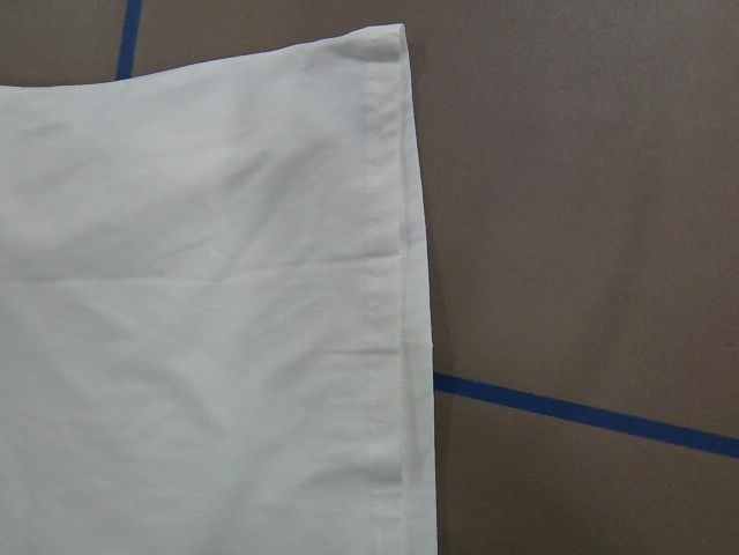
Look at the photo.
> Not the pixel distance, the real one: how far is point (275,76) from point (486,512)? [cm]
27.3 centimeters
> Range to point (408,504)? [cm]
29.8 centimeters
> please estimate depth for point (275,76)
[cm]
30.8 centimeters
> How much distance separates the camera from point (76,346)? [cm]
32.8 centimeters
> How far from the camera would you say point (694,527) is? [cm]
27.7 centimeters
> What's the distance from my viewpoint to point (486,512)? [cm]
29.4 centimeters
